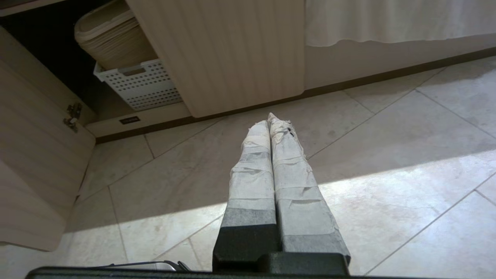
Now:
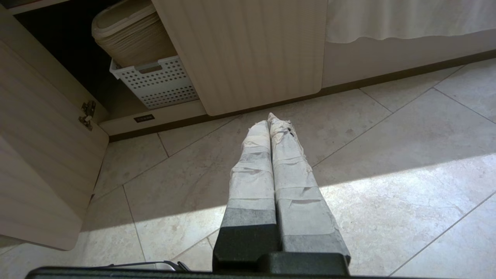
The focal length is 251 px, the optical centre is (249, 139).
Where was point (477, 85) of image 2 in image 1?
[458, 87]
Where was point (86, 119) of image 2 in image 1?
[72, 121]
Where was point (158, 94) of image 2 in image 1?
[143, 96]
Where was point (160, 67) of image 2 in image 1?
[143, 70]
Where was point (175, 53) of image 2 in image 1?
[156, 56]
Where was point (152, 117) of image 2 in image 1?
[138, 119]
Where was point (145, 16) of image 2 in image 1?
[126, 20]
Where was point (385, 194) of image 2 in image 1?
[364, 195]
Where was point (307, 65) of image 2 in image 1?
[288, 67]
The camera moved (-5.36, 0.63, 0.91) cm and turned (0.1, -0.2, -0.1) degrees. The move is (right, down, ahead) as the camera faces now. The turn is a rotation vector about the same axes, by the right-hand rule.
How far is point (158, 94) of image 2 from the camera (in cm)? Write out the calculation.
In image 1: (143, 96)
Lens distortion: small
Without the rotation = (143, 96) rotated by (-0.1, 0.2, 0.1) degrees = (144, 96)
Parallax in x = 144 - 158 = -14 px
Pixels from centre = 144 - 249 = -105 px
Depth = (focal length * move right - pixels from centre * move ahead) / parallax = (251 * (-5.36) - (-105) * 0.91) / (-14) = (-1345.36 - (-95.55)) / (-14) = -1249.81 / (-14) = 89.3 cm
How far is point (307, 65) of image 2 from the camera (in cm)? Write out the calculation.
In image 1: (288, 67)
Lens distortion: small
Without the rotation = (288, 67) rotated by (-0.1, 0.2, 0.1) degrees = (289, 68)
Parallax in x = 289 - 307 = -18 px
Pixels from centre = 289 - 249 = 40 px
Depth = (focal length * move right - pixels from centre * move ahead) / parallax = (251 * (-5.36) - 40 * 0.91) / (-18) = (-1345.36 - 36.4) / (-18) = -1381.76 / (-18) = 76.8 cm
